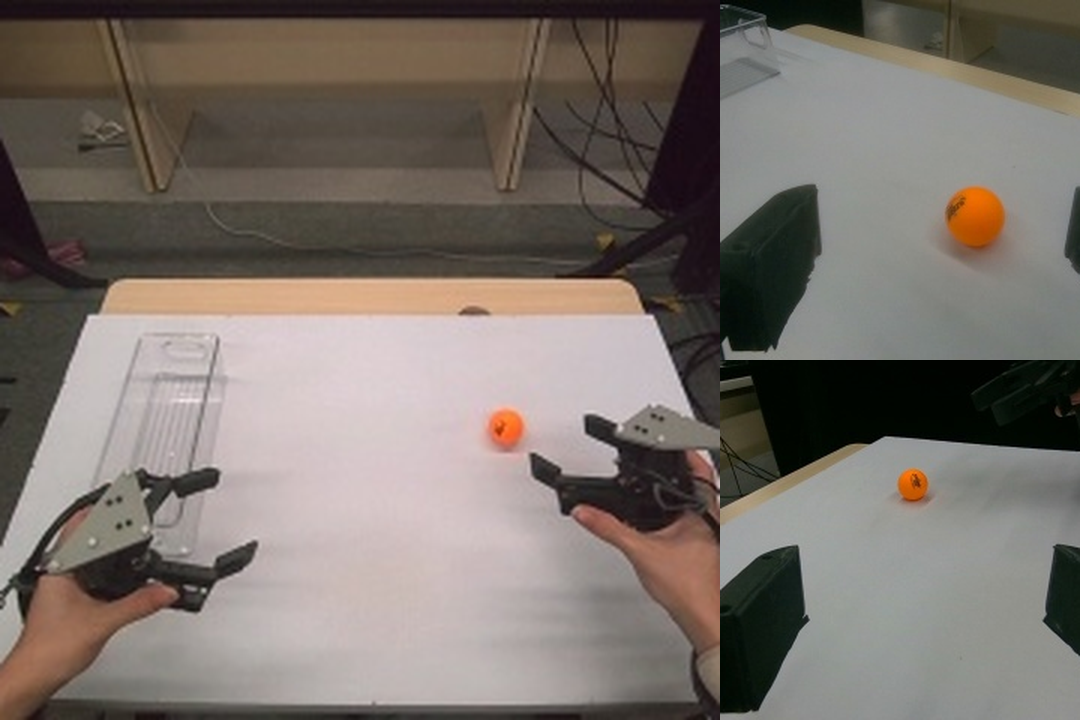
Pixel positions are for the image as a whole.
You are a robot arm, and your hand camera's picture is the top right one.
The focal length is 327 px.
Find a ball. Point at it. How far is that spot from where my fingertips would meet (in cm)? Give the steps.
Where the fingertips would meet: pixel (938, 199), depth ≈ 11.2 cm
Ball: pixel (975, 216), depth ≈ 21.0 cm
Ahead = object depth − fingertip depth = 21.0 − 11.2 = 9.8 cm
Right of the fingertips ≈ 3.2 cm
Down from the fingertips ≈ 1.7 cm
Distance = √(ahead² + right² + down²) = √(9.8² + 3.2² + 1.7²) = 10.4 cm
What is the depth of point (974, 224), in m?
0.210
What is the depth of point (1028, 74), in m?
1.923
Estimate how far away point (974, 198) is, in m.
0.214
